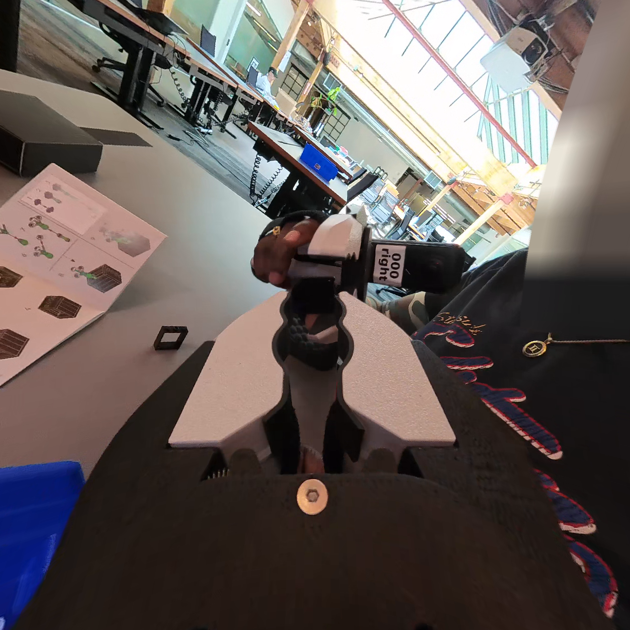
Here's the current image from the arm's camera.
depth to the grey worktop seen at (191, 218):
19.8 inches
depth to the open paper instruction booklet seen at (64, 259):
10.1 inches
pixel (613, 558) camera depth:
6.2 inches
pixel (442, 64) depth beyond pixel (149, 17):
113.5 inches
